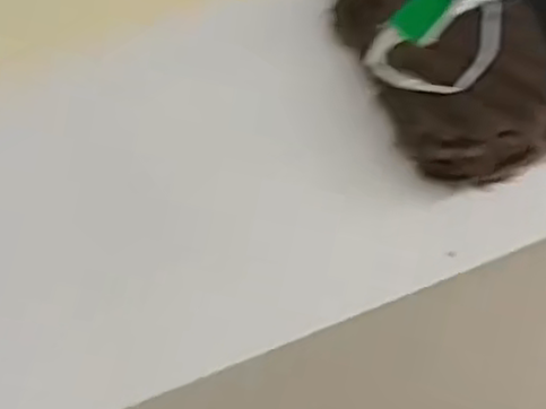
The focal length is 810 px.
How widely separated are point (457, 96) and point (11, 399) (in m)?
0.55

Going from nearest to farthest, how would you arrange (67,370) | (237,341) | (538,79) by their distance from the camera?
(538,79)
(67,370)
(237,341)

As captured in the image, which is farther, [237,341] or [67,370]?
[237,341]

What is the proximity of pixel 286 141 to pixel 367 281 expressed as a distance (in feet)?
0.68

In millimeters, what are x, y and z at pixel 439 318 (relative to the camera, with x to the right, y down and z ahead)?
(156, 107, 747)

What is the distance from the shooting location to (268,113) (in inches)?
39.96

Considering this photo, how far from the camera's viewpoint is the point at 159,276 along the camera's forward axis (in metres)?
0.96

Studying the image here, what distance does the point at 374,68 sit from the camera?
77.5 centimetres

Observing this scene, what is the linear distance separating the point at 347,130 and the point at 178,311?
12.26 inches

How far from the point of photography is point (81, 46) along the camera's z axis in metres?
0.98

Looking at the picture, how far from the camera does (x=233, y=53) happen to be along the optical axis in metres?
1.04

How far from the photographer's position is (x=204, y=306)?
0.99 metres

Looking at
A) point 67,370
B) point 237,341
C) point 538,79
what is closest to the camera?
point 538,79

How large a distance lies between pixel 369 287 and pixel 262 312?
14.0 cm

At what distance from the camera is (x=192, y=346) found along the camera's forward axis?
0.97 meters

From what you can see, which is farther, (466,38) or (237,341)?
(237,341)

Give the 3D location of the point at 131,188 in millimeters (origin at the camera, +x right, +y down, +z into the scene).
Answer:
(-162, -18, 941)

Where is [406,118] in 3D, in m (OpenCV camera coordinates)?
(0.125, -0.081, 0.753)

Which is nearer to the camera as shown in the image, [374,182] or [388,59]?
[388,59]

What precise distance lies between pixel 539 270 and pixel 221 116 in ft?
1.43

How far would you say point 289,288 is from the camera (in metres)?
1.02

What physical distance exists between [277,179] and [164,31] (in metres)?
0.23

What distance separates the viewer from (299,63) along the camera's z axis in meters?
1.04
